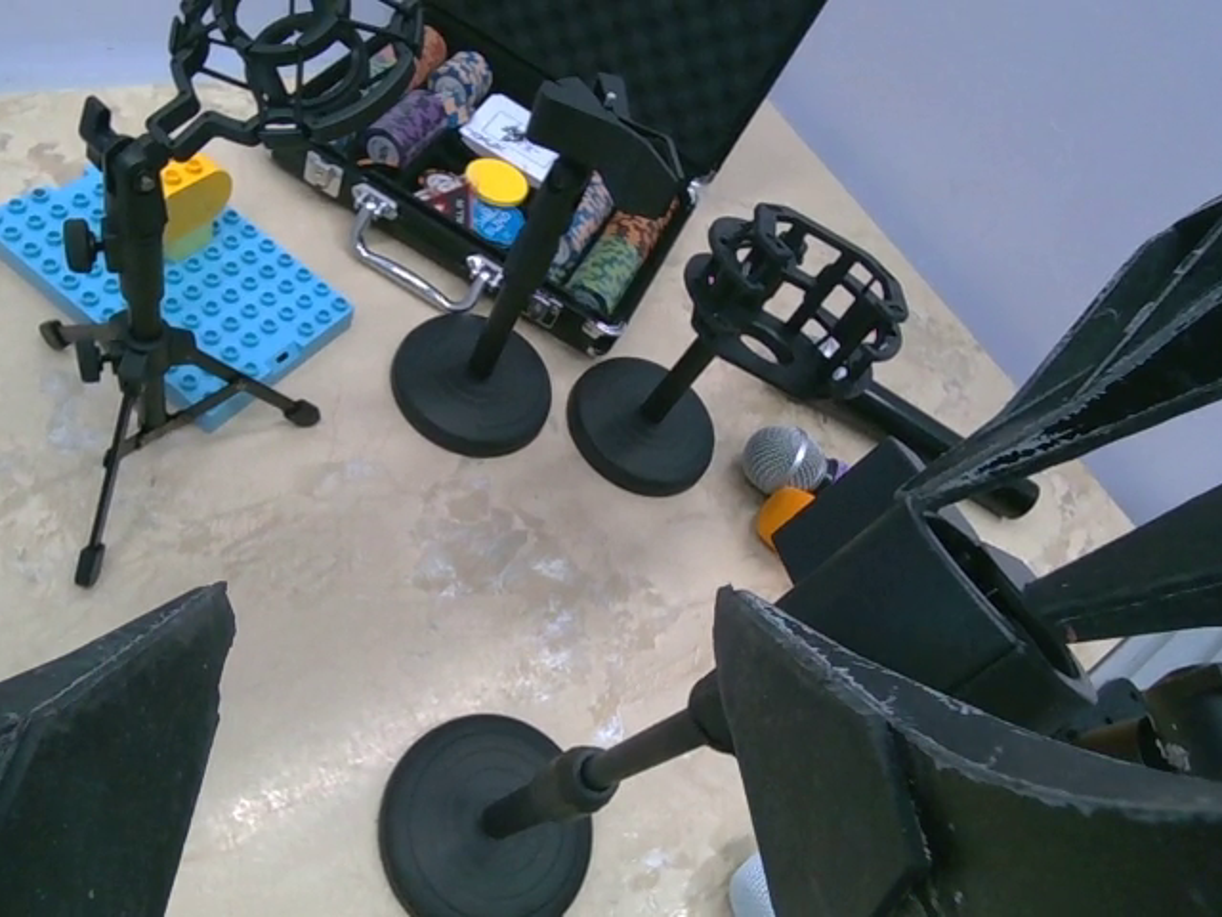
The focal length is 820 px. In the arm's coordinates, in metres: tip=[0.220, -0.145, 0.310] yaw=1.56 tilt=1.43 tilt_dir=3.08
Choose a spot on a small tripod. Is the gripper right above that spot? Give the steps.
Small tripod: at (136, 344)
Spot straight below the gripper: (304, 848)
Offset right in the picture ≈ -0.115 m
Offset up in the picture ≈ 0.198 m
Picture right, in the arm's axes = (cos(yaw), sin(yaw)) = (cos(1.56), sin(1.56)) = (0.011, 1.000)
Picture up, in the arm's axes = (-sin(yaw), cos(yaw)) = (-1.000, 0.011)
Move = offset right × picture right + offset up × picture up = -0.115 × (0.011, 1.000) + 0.198 × (-1.000, 0.011) = (-0.199, -0.113) m
New position = tip + move = (0.220, -0.145) + (-0.199, -0.113) = (0.021, -0.258) m
Distance to move = √((-0.199)² + (-0.113)²) = 0.229 m
Lined up (within 0.02 m)? 0.229 ≥ 0.02, so no
